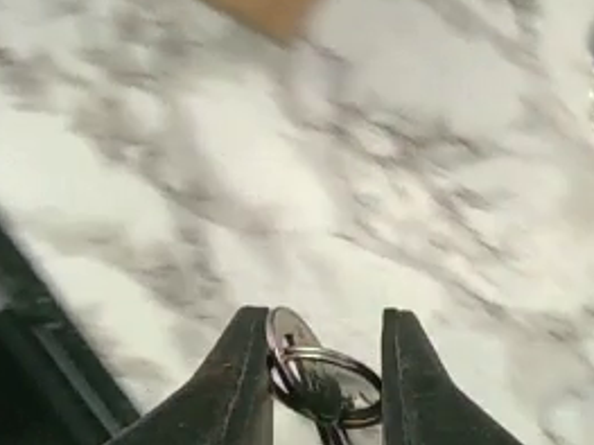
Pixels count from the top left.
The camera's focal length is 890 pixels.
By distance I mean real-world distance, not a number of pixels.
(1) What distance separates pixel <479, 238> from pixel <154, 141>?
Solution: 208 mm
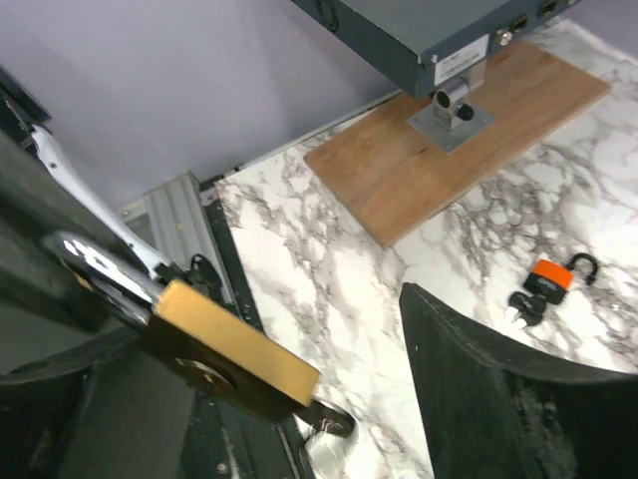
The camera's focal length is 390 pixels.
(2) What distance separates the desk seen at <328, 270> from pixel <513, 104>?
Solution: 398 mm
